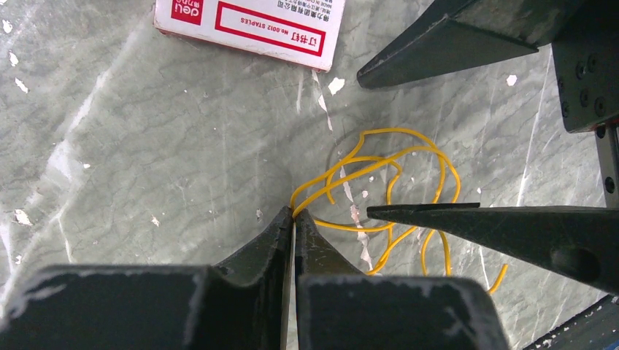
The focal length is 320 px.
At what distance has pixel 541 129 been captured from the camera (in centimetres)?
20.3

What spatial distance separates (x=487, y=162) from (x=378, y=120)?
0.274 feet

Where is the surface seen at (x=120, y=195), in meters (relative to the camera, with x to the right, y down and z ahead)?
(-0.081, 0.008, 0.136)

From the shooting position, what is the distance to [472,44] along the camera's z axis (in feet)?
0.38

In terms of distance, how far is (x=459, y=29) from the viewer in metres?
0.10

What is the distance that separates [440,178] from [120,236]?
171mm

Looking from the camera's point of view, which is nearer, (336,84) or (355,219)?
(336,84)

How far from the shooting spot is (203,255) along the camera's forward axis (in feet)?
0.51

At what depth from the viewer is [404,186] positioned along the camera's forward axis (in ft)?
0.59

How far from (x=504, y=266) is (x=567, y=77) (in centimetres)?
15.5

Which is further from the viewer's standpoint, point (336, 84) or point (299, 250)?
point (336, 84)

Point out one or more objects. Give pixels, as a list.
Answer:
- cables [390, 191]

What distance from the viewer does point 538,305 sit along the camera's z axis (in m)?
0.25

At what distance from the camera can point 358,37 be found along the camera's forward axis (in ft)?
0.49

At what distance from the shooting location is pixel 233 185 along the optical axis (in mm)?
150

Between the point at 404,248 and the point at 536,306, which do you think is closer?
the point at 404,248

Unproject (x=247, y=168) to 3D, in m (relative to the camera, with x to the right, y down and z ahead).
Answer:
(-0.029, -0.004, 0.150)

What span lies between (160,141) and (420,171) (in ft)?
0.45
